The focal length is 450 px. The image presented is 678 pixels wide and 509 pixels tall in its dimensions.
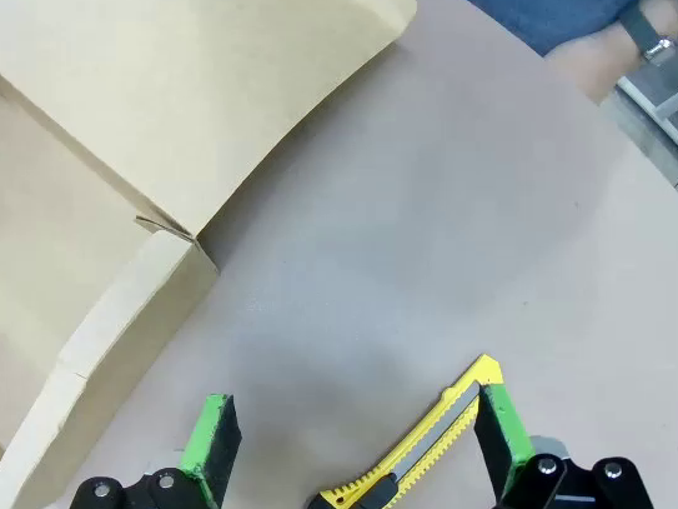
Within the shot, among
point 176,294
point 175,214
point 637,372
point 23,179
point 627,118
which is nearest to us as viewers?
point 175,214

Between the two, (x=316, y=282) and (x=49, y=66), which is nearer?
(x=49, y=66)

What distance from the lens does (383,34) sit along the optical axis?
0.791ft

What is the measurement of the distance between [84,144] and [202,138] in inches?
2.16

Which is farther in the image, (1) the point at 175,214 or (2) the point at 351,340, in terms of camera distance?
(2) the point at 351,340

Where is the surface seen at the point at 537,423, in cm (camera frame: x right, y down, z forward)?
(13.0, 10.9, 26.2)

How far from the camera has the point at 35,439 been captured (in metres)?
0.142

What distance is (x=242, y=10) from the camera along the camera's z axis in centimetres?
21.1

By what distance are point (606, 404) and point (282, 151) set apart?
11.10 inches

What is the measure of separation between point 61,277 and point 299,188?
15.8 centimetres

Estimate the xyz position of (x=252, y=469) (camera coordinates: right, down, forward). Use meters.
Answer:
(-0.050, 0.123, 0.236)

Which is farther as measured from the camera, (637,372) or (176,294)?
(637,372)

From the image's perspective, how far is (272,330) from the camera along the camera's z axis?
0.827 ft

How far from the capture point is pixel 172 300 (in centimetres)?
19.8

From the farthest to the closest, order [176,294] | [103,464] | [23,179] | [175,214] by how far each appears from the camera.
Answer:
[23,179] > [103,464] > [176,294] > [175,214]

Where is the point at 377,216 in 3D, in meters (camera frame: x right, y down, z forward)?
(0.023, -0.023, 0.273)

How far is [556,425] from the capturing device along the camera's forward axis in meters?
0.263

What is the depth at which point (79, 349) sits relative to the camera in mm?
154

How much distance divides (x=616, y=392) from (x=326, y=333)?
0.707 feet

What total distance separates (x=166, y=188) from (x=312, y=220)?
0.351 feet

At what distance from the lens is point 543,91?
31.0cm

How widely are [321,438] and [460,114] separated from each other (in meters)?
0.228

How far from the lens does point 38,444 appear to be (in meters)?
0.142
